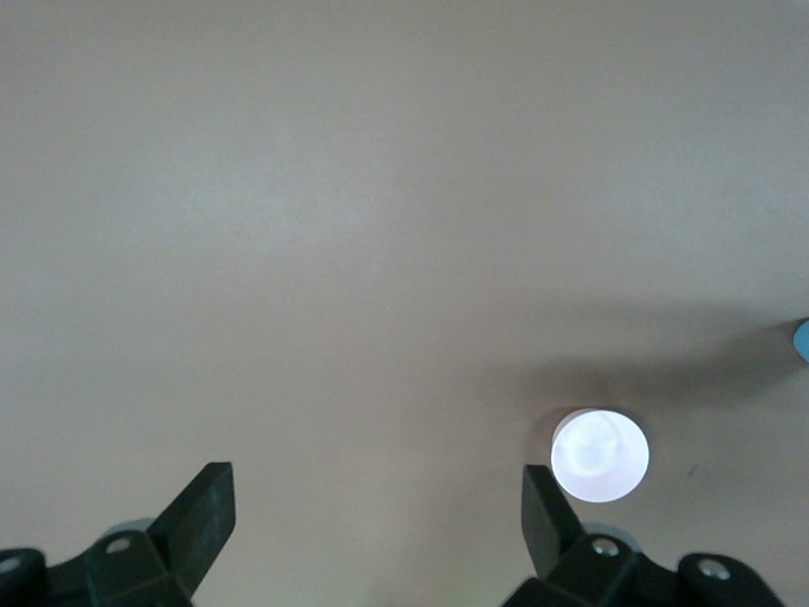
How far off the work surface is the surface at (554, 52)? 0 mm.
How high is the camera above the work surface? 629 mm.
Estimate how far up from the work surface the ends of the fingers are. 474 mm.
